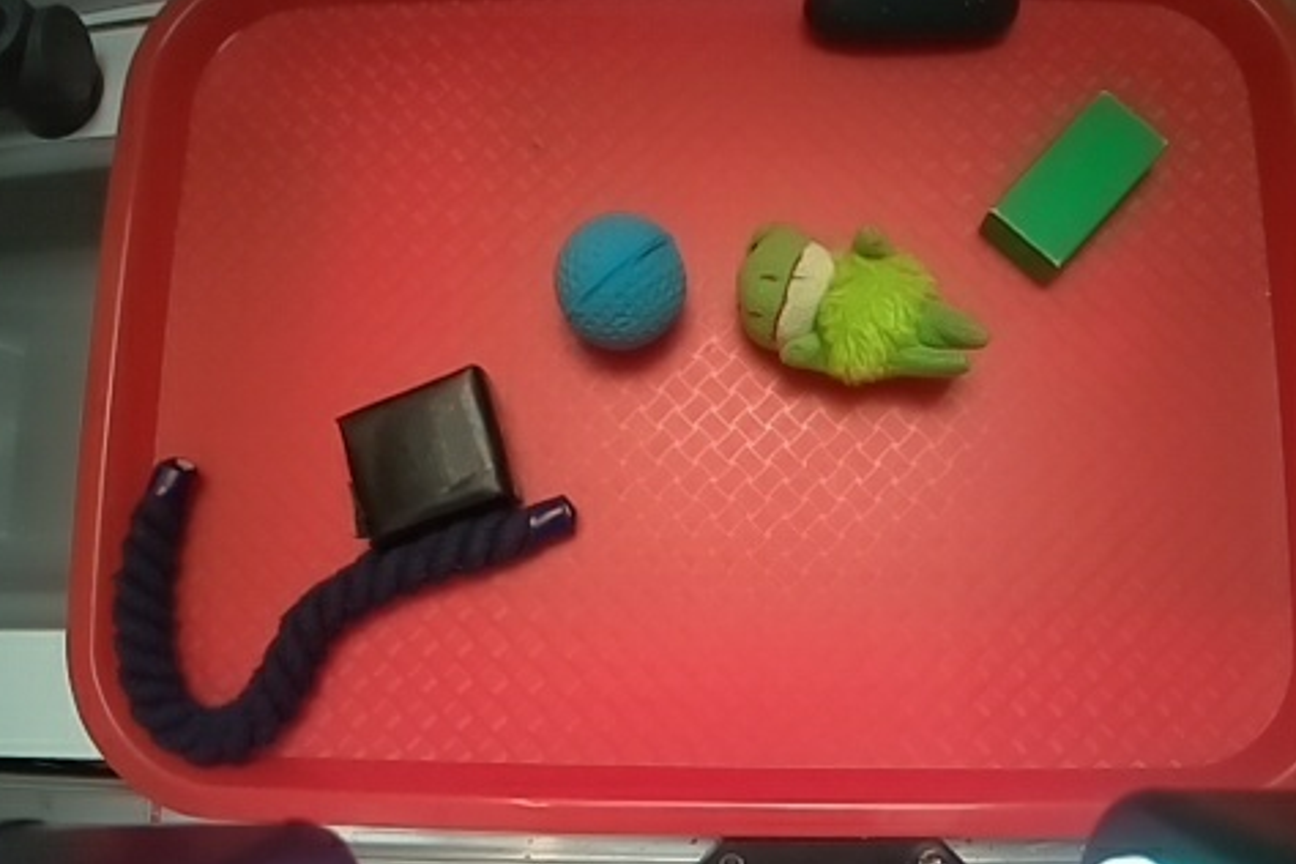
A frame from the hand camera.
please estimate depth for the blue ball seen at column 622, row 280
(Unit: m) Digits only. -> 0.279
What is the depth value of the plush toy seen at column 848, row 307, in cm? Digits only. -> 27.9
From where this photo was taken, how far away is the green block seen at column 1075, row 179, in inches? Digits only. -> 11.7
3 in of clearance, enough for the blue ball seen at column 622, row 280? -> Yes.
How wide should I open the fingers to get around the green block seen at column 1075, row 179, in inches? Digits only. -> 1.2
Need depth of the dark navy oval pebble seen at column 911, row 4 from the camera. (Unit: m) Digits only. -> 0.299
